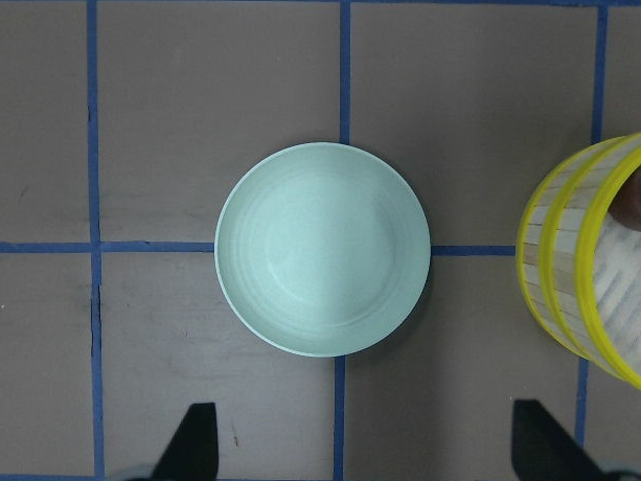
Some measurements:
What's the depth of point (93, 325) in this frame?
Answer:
Roughly 484 millimeters from the viewpoint.
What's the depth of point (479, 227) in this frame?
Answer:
Roughly 472 millimeters from the viewpoint.
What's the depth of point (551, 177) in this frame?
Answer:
Roughly 453 millimeters from the viewpoint.
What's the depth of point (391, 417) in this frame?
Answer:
Roughly 487 millimeters from the viewpoint.
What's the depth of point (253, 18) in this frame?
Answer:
Roughly 461 millimeters from the viewpoint.
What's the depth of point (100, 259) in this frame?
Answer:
Roughly 480 millimeters from the viewpoint.
